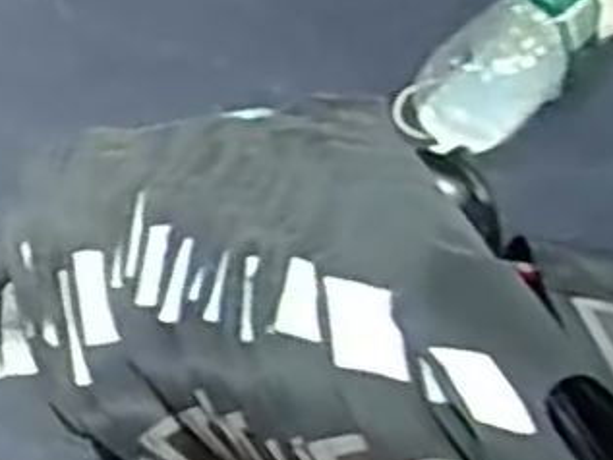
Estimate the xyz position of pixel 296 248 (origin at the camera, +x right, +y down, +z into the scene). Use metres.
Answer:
(-0.004, 0.008, 0.562)

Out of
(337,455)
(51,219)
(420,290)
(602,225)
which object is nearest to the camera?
(337,455)

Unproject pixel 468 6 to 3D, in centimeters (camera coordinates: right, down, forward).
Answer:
(11.1, -15.3, 89.5)

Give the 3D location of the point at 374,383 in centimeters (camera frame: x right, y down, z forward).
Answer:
(2.6, 6.0, 50.2)

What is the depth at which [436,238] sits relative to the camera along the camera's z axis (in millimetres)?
575

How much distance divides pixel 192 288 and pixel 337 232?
67 mm

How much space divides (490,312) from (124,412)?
16.2 cm

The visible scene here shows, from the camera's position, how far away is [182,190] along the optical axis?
60.4 cm

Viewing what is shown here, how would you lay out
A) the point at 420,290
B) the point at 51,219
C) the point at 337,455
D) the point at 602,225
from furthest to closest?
1. the point at 602,225
2. the point at 51,219
3. the point at 420,290
4. the point at 337,455

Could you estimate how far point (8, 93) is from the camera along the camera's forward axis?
751 millimetres

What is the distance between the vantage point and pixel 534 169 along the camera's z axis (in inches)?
29.20

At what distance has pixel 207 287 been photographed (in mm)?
552

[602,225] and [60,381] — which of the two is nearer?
[60,381]

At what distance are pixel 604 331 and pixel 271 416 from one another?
0.205m

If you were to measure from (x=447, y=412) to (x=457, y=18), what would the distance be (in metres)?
0.434

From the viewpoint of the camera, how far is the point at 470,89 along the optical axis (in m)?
0.726

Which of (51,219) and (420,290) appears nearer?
(420,290)

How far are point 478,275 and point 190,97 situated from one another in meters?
0.264

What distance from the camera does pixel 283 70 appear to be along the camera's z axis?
795 mm

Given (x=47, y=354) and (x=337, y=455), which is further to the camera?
(x=47, y=354)

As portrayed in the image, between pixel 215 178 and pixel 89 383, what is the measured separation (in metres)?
0.111

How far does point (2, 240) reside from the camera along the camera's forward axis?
23.82 inches

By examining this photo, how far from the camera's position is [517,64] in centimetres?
73.6
